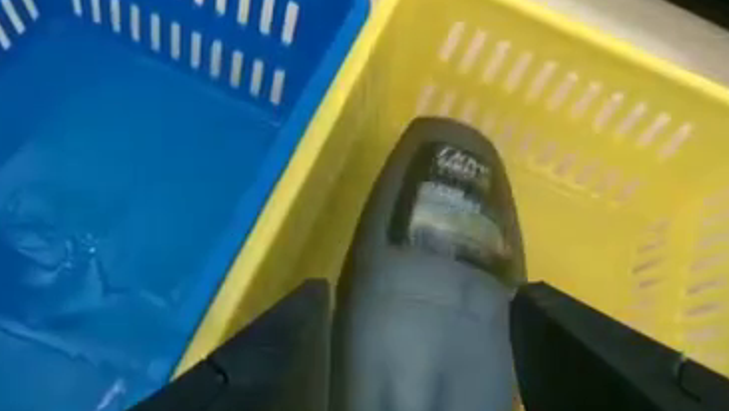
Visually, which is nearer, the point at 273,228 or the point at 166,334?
the point at 273,228

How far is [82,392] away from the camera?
0.549 feet

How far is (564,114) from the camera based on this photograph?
0.183m

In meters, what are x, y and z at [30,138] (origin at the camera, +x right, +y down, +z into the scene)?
(-0.101, -0.020, 0.194)

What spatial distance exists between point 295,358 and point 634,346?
0.135ft

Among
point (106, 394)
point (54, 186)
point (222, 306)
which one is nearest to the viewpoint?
point (222, 306)

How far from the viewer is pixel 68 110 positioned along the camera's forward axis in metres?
0.200

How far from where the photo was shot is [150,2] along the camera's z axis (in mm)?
194

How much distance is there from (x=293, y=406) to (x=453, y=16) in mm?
125

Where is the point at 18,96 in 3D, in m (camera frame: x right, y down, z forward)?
(-0.107, -0.034, 0.199)

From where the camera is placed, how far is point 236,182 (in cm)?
19.9

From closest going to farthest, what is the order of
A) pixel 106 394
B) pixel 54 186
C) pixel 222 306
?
pixel 222 306
pixel 106 394
pixel 54 186

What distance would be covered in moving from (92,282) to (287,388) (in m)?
0.126

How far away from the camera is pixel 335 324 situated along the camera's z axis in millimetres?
143

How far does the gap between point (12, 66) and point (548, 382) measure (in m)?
0.188

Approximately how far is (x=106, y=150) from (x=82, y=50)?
39 mm

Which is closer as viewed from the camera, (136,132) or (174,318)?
(174,318)

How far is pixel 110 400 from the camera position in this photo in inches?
6.60

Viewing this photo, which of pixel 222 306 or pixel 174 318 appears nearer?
pixel 222 306

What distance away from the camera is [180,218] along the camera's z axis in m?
0.191

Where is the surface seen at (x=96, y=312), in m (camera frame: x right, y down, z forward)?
(-0.073, 0.029, 0.176)

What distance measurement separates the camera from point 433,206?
15.2 centimetres

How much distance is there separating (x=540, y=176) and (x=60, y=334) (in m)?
0.147
